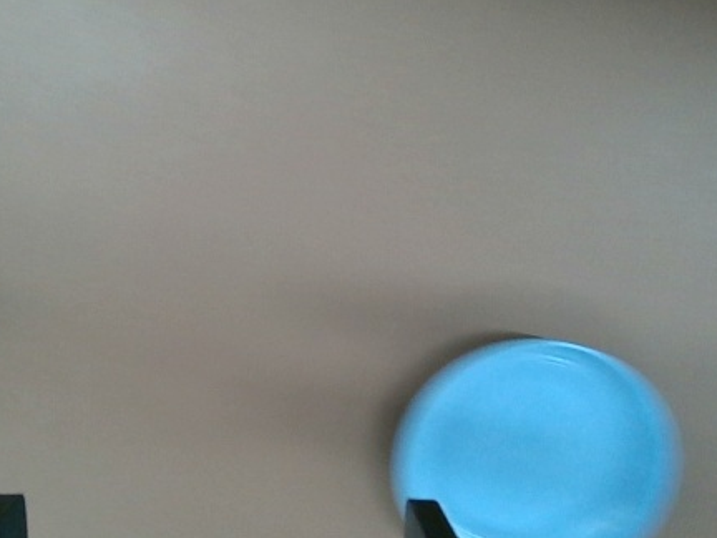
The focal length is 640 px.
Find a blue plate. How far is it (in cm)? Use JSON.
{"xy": [536, 457], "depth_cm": 49.2}
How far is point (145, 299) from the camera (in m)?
0.490
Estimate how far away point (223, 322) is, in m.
0.491
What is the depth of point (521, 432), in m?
0.489
